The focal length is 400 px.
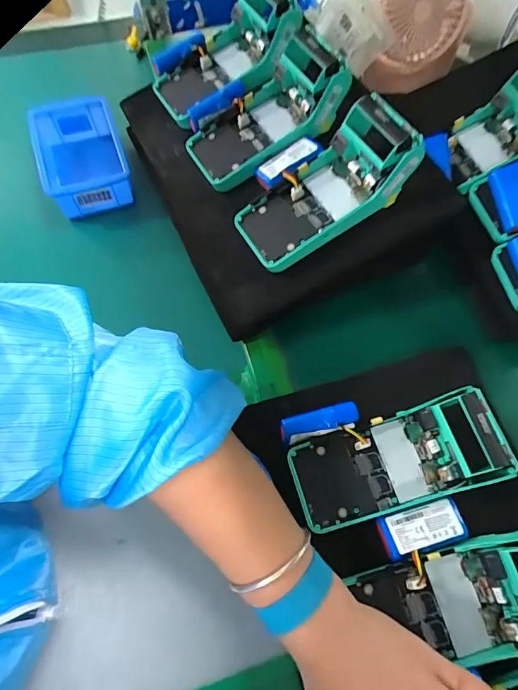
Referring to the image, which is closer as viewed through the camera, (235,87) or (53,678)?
(53,678)

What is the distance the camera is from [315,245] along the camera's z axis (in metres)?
0.384

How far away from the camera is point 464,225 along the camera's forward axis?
0.382 metres

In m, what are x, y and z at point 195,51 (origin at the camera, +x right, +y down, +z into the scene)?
(-0.068, -0.316, 0.435)

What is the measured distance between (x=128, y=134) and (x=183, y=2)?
531mm

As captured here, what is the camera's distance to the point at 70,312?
25.6 cm

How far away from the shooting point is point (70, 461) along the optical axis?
0.232 metres

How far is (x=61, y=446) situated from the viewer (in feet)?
0.741

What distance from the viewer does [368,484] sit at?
347mm

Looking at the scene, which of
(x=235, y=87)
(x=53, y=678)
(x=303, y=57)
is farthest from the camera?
(x=235, y=87)

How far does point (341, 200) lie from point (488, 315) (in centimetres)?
19.7

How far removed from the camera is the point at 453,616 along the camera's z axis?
0.314 meters

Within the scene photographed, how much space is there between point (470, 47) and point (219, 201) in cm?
43.9

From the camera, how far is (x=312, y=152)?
39.9 centimetres

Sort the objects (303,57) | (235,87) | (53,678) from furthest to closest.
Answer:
(235,87)
(303,57)
(53,678)

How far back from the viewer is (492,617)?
31.7 cm

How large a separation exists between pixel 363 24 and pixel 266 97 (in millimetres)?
180

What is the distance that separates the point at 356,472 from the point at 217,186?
309mm

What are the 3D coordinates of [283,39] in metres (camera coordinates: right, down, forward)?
(0.024, -0.299, 0.397)

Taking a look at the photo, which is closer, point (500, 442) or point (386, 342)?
point (500, 442)

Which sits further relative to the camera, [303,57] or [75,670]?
[303,57]

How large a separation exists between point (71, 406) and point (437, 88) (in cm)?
54.9

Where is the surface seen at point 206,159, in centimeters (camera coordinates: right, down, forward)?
(-5.6, -19.9, 43.2)
